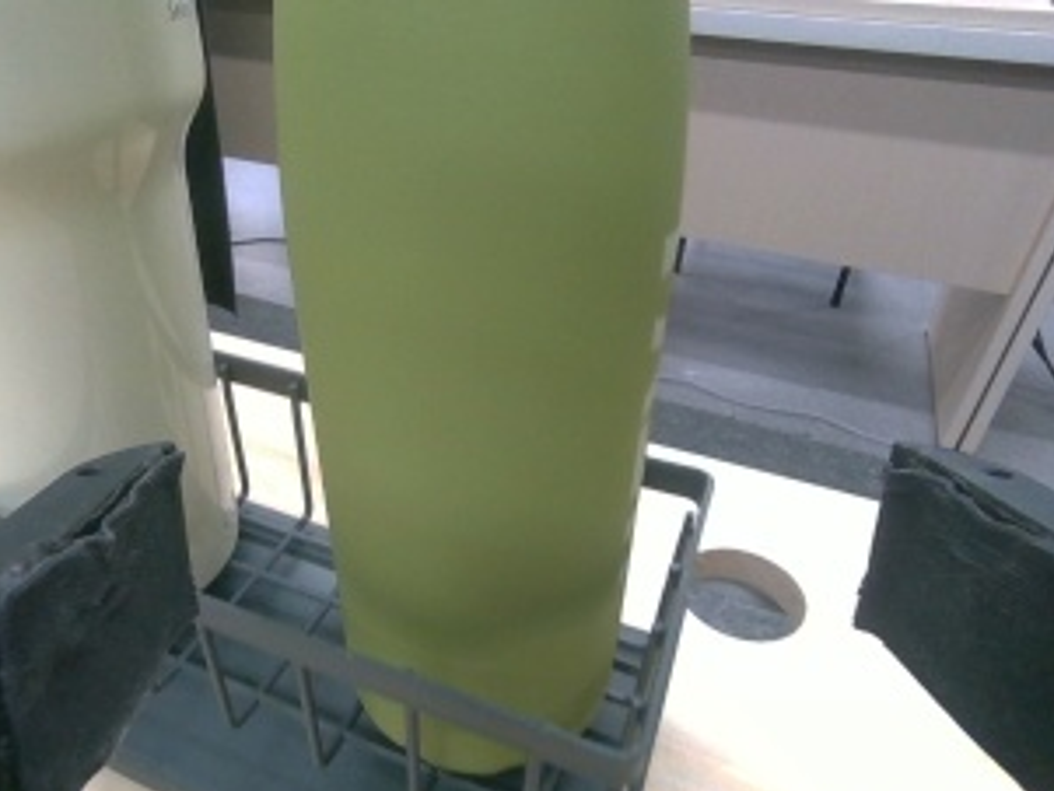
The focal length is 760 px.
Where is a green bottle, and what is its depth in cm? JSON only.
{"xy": [484, 113], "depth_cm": 10.1}
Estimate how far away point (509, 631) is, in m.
0.153
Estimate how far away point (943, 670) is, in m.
0.081
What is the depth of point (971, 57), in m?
1.093
